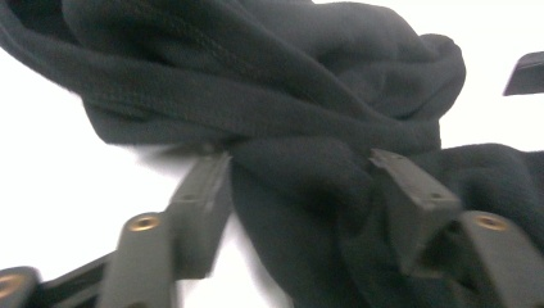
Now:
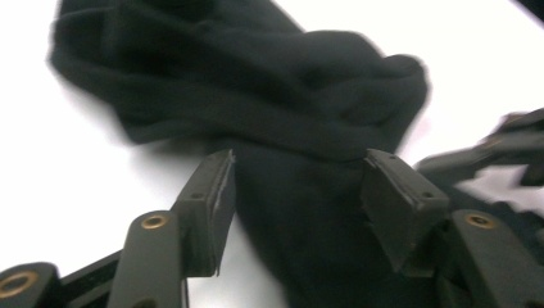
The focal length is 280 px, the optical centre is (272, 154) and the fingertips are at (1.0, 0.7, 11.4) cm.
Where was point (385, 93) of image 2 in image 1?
[415, 78]
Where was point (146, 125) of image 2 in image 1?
[131, 122]
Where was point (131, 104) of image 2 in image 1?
[109, 96]
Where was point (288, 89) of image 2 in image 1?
[303, 72]
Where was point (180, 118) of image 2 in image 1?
[170, 114]
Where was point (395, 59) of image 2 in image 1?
[426, 38]
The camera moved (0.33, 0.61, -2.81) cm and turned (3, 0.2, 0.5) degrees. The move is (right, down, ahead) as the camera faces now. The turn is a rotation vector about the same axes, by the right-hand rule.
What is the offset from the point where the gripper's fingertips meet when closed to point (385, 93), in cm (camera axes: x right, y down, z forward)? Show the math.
Match in image 1: (415, 78)
Lens distortion: small
Corrected for the turn = (415, 78) rotated by (-3, -0.2, -0.5) degrees = (411, 92)
Shift in x = 411 - 385 = 26 px
Pixels from centre = 411 - 272 = 139 px
Depth = (focal length * move right - pixels from centre * move ahead) / shift = (280 * 0.33 - 139 * (-2.81)) / 26 = (92.4 - (-390.59)) / 26 = 482.99 / 26 = 18.6 cm
Right of the camera = (x - centre x) * depth / focal length = (385 - 272) * 18.6 / 280 = 7.5 cm
Down from the camera = (y - centre y) * depth / focal length = (93 - 154) * 18.6 / 280 = -4.1 cm
From the fingertips = (right, down, depth) - fingertips = (7.5, -4.1, 18.6) - (1.0, 0.7, 11.4) = (6.5, -4.8, 7.2) cm
Is that point where the fingertips would close? no
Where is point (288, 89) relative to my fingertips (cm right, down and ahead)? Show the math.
Match in image 1: (303, 72)
Lens distortion: small, but there's too little parallax to triangulate reliably
Depth: about 15.0 cm
Right of the camera = (x - centre x) * depth / focal length = (288 - 272) * 15.0 / 280 = 0.9 cm
Down from the camera = (y - centre y) * depth / focal length = (89 - 154) * 15.0 / 280 = -3.5 cm
From the fingertips = (right, down, depth) - fingertips = (0.9, -3.5, 15.0) - (1.0, 0.7, 11.4) = (-0.1, -4.2, 3.6) cm
Is that point where the fingertips would close? no
